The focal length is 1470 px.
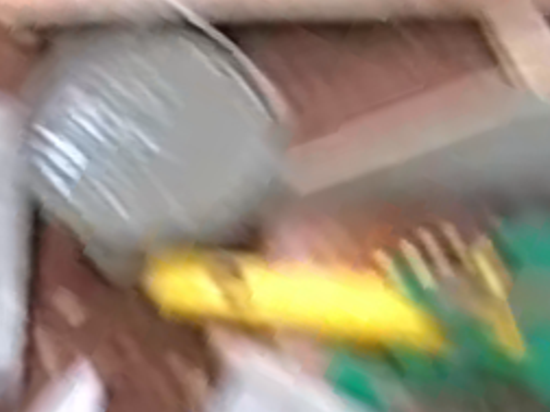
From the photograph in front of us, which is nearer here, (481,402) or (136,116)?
(481,402)

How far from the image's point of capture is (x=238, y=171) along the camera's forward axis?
1.399 meters

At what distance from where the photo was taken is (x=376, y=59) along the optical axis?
5.437 ft

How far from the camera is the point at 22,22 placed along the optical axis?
1.638 m

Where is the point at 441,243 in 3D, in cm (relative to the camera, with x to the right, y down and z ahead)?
(15.9, 3.5, 140.7)

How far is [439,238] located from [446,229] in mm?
12

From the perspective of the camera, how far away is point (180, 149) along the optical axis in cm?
143.1

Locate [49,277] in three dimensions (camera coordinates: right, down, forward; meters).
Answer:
(-0.234, 0.074, 1.525)

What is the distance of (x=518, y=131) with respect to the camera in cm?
143.7

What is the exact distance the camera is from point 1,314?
4.707 feet

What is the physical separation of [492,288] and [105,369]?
39.7 centimetres

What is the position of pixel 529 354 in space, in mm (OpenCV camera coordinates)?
(228, 133, 1335)

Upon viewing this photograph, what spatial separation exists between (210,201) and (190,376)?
19.8cm

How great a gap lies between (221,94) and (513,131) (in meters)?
0.288

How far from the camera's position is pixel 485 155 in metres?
1.426

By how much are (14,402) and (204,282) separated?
0.221m

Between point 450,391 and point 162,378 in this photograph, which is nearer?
point 450,391

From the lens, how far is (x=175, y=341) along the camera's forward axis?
4.871ft

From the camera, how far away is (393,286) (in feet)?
4.545

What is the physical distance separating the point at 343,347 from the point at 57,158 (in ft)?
1.133
